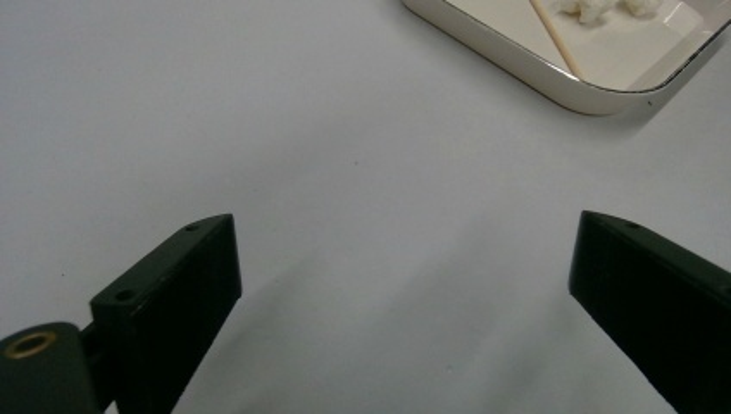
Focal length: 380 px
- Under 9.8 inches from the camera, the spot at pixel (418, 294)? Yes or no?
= yes
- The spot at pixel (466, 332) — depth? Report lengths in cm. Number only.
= 11.4
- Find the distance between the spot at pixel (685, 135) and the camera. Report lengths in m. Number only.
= 0.166
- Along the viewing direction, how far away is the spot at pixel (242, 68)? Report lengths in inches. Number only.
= 6.8
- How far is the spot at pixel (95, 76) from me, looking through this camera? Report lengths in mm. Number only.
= 165
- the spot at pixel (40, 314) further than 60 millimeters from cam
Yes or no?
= yes
